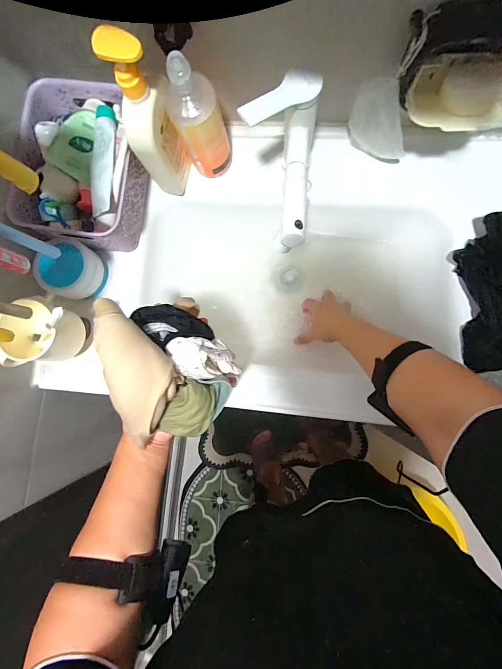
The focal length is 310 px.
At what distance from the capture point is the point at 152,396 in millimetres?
285

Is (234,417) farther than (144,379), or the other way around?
(234,417)

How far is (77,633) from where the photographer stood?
0.876 ft

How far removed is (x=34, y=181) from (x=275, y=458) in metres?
1.181

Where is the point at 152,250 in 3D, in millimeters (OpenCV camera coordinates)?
(-181, -154, 570)

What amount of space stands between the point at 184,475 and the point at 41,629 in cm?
109.2

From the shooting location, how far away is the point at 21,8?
0.422 meters

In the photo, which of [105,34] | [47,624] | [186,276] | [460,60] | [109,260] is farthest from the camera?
[186,276]

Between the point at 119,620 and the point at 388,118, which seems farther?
the point at 388,118

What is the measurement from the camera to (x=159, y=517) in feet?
4.138

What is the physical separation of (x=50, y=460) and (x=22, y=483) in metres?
0.057

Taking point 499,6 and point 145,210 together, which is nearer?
point 499,6

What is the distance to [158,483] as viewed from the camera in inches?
13.88

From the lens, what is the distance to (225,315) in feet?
2.040

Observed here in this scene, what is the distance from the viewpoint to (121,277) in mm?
553

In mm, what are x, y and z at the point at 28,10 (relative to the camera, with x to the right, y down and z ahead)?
(-307, -446, 429)

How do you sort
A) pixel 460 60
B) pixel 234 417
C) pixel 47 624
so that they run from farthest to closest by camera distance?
1. pixel 234 417
2. pixel 460 60
3. pixel 47 624

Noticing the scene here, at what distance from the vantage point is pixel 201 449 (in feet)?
4.311

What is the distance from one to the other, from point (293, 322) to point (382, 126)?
0.338 m

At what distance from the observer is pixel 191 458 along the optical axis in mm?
1311

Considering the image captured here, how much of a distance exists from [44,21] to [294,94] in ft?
1.309

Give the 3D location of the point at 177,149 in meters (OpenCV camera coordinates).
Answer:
(-0.115, -0.289, 0.487)

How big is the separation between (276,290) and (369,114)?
310 mm
